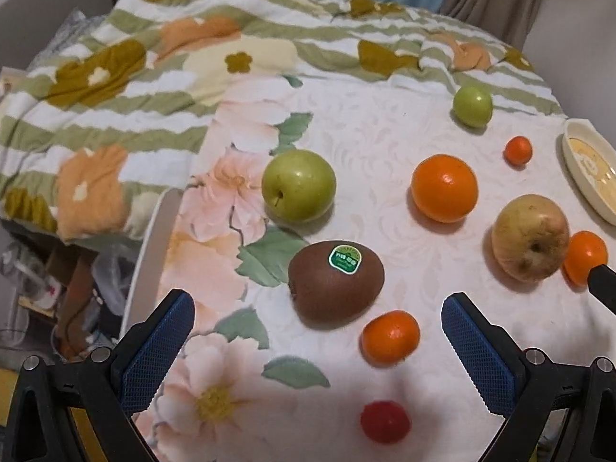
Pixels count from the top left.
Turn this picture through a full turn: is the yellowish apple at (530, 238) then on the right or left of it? right
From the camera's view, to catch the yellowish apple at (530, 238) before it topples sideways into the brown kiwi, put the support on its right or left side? left
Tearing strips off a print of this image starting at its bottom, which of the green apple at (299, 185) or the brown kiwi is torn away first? the brown kiwi
